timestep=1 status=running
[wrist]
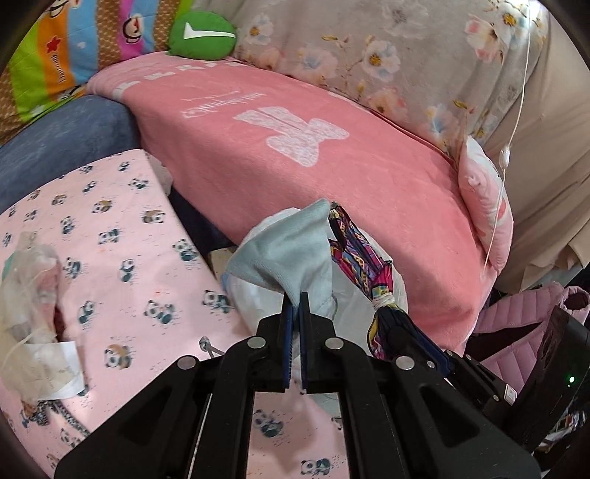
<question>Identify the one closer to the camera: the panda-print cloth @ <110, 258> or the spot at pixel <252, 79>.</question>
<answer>The panda-print cloth @ <110, 258>.</answer>
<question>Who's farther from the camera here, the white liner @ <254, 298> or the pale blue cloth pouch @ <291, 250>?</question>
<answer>The white liner.</answer>
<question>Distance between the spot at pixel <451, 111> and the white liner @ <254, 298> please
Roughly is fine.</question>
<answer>96 centimetres.</answer>
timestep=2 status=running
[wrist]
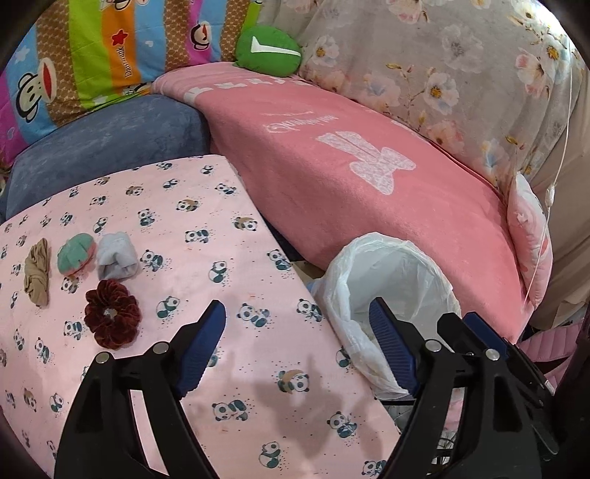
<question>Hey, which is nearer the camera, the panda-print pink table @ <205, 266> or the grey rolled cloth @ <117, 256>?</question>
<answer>The grey rolled cloth.</answer>
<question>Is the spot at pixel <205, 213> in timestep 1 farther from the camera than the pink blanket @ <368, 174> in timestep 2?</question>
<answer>Yes.</answer>
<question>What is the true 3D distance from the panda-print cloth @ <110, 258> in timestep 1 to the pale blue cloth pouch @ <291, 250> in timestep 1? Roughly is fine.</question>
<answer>26 centimetres.</answer>
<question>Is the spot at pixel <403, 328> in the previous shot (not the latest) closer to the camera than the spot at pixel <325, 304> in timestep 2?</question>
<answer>Yes.</answer>
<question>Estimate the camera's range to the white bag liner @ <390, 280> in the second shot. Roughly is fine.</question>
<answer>43 centimetres.</answer>
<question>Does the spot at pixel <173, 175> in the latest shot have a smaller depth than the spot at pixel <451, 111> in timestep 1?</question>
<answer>Yes.</answer>
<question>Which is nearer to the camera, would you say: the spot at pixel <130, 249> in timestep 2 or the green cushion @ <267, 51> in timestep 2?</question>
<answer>The spot at pixel <130, 249> in timestep 2.</answer>
